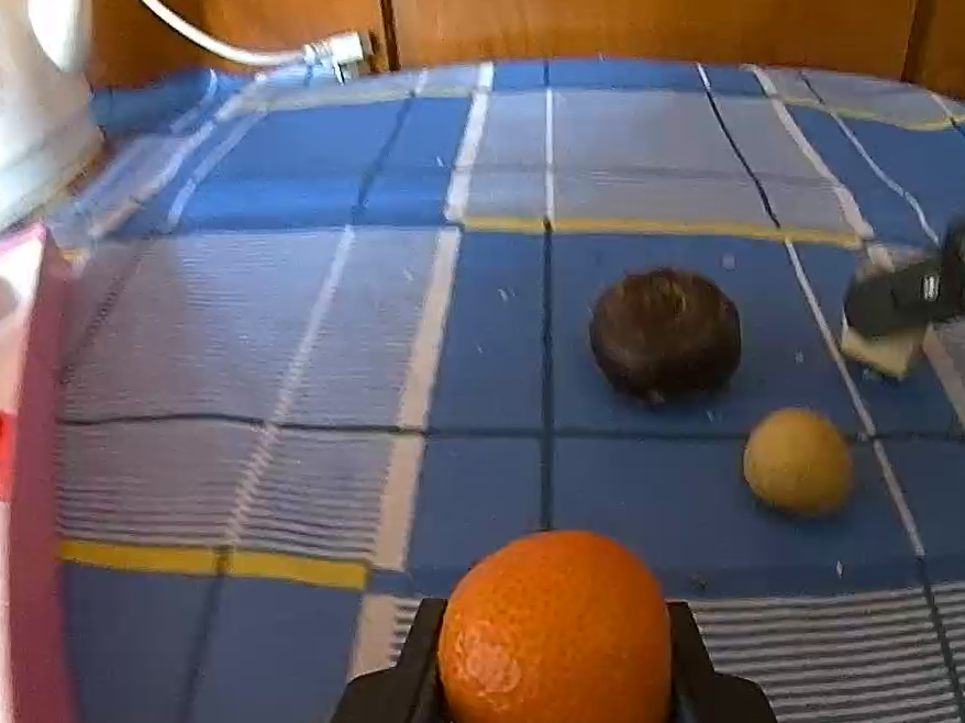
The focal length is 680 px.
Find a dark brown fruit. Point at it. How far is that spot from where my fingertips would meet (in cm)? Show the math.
Where the fingertips would meet: pixel (549, 618), depth ≈ 13.1 cm
Dark brown fruit: pixel (663, 333), depth ≈ 17.8 cm
Ahead = object depth − fingertip depth = 17.8 − 13.1 = 4.7 cm
Right of the fingertips ≈ 3.1 cm
Down from the fingertips ≈ -6.4 cm
Total distance = √(ahead² + right² + down²) = √(4.7² + 3.1² + (-6.4)²) = 8.5 cm
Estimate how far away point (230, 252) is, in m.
0.238
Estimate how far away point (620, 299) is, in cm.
18.8
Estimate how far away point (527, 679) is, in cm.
8.4
